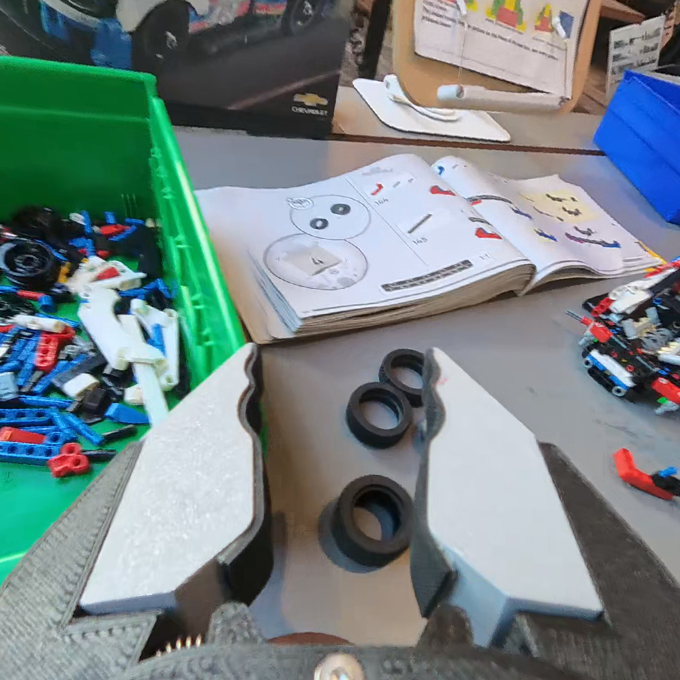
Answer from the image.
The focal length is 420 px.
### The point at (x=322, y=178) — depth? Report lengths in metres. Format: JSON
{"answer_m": 0.476}

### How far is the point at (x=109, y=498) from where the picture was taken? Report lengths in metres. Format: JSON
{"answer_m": 0.076}

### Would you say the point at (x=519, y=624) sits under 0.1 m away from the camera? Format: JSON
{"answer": true}

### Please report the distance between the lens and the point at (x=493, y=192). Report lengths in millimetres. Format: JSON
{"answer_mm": 472}

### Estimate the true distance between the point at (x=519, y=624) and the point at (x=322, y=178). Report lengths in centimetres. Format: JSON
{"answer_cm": 47.2}

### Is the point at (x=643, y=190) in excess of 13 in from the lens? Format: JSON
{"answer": true}

